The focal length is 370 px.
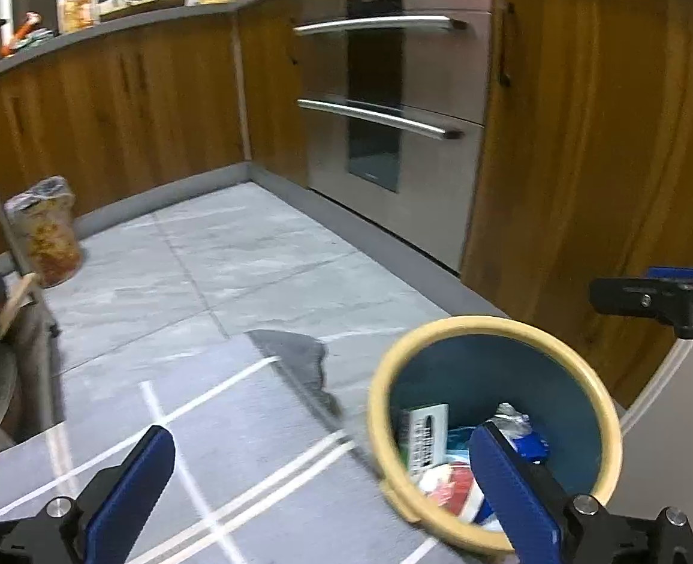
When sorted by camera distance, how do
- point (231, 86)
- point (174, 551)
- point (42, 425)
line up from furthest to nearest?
point (231, 86) → point (42, 425) → point (174, 551)

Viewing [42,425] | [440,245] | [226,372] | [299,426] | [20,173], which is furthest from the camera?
[20,173]

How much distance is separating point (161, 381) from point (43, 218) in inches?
34.52

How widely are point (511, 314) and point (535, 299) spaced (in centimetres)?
7.0

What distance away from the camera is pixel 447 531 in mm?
211

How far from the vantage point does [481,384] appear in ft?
1.417

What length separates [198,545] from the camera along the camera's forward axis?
21.8 centimetres

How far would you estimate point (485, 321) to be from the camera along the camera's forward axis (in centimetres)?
39.7

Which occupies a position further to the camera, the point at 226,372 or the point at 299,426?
the point at 226,372

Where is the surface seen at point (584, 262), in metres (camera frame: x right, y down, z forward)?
(0.376, -0.042, 0.498)

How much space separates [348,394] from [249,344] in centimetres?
29.0

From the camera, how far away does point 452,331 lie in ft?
1.280

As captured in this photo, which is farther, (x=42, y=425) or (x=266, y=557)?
(x=42, y=425)

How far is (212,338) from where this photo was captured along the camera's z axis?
0.743 meters

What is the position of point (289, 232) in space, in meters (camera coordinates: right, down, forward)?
(-0.174, -0.156, 1.136)

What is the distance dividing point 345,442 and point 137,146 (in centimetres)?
131.0

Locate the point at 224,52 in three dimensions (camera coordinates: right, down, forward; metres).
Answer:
(-0.439, -0.897, 1.163)

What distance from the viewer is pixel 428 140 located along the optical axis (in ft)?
2.252

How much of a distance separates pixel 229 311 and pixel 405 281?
0.434 metres

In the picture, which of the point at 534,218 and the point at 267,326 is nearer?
the point at 534,218

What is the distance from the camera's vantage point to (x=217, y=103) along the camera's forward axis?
4.138ft

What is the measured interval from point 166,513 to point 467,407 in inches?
15.11

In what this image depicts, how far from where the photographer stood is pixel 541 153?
50.1cm
